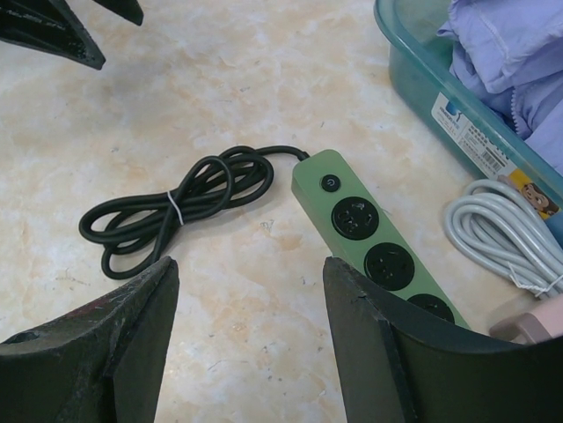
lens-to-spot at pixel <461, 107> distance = 286 mm
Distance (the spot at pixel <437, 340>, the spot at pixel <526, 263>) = 269 mm
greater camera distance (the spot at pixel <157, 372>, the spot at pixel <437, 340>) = The spot at pixel <157, 372>
